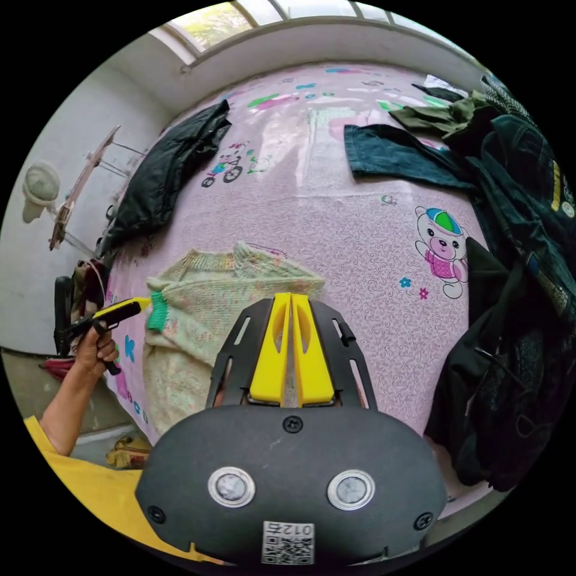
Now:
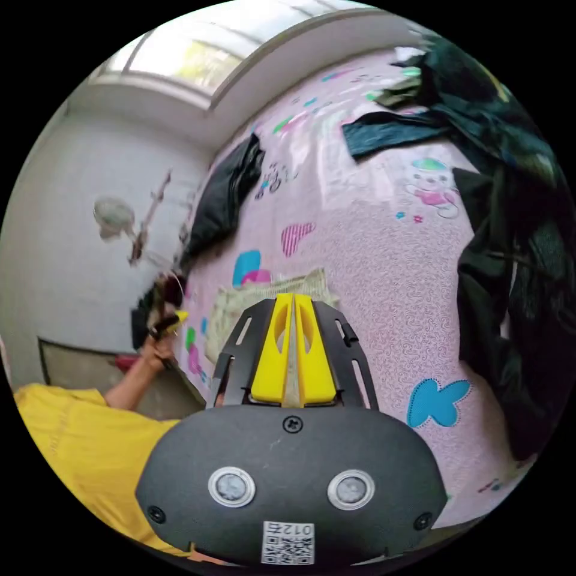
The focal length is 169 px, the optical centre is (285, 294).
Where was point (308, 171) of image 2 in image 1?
[284, 169]
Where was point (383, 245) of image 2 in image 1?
[377, 317]
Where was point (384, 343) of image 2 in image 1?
hidden
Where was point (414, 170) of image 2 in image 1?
[428, 222]
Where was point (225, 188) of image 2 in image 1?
[167, 162]
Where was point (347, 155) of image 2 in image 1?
[345, 166]
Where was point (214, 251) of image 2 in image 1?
[140, 247]
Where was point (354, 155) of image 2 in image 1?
[357, 170]
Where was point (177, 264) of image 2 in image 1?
[99, 251]
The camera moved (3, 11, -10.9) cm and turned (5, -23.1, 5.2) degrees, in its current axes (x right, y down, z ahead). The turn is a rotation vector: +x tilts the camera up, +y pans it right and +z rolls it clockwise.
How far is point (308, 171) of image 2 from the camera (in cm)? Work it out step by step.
In image 1: (284, 169)
Lens distortion: too large to triangulate
Depth ≈ 40.0 cm
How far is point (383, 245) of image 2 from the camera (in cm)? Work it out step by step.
In image 1: (377, 317)
Lens distortion: too large to triangulate
Depth ≈ 24.3 cm
